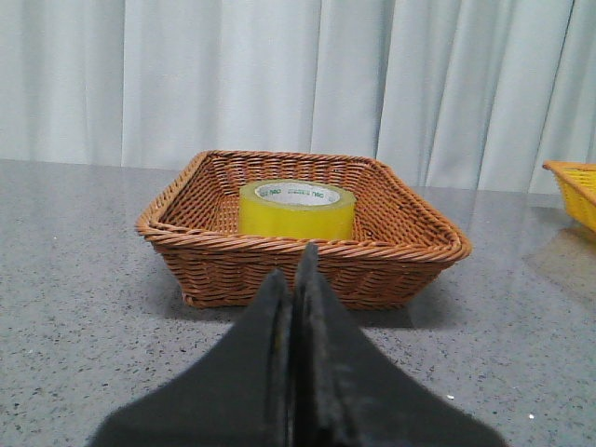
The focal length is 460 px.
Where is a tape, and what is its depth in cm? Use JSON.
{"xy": [291, 209], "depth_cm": 38.5}
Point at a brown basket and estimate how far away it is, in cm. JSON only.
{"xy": [206, 264], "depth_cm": 31.7}
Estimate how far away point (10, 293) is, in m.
0.347
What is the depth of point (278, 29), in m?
0.726
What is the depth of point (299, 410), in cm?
8.1
